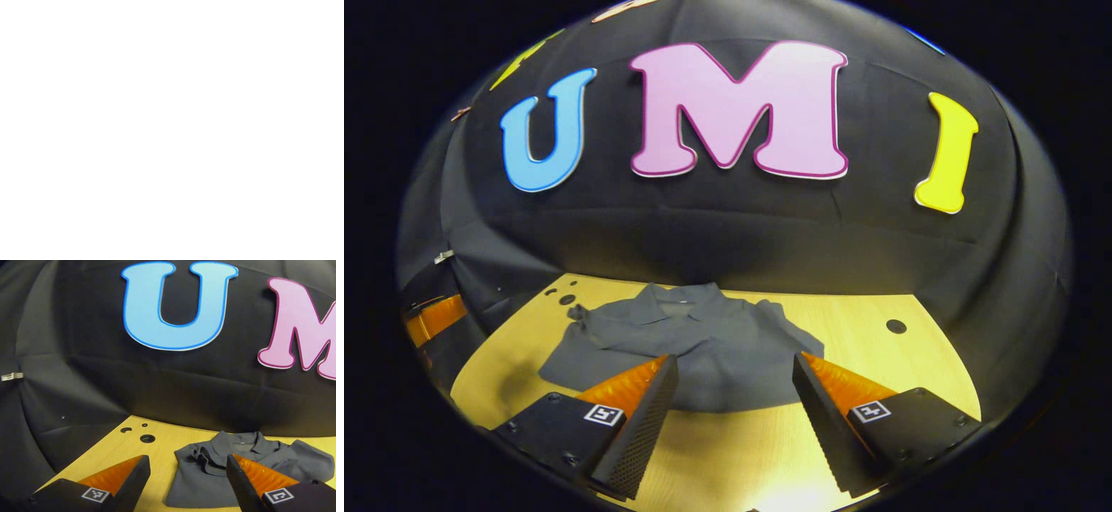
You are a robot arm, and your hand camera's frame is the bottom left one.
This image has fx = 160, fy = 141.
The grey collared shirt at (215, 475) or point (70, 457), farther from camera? Point (70, 457).
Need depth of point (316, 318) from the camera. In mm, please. 257 millimeters.
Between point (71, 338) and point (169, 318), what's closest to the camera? Point (169, 318).
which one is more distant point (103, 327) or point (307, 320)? Point (103, 327).
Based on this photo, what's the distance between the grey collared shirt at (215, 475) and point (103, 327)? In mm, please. 581 millimeters.
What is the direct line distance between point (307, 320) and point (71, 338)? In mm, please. 769 millimeters.
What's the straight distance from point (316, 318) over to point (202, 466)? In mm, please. 564 millimeters.
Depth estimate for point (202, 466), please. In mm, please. 371 millimeters.
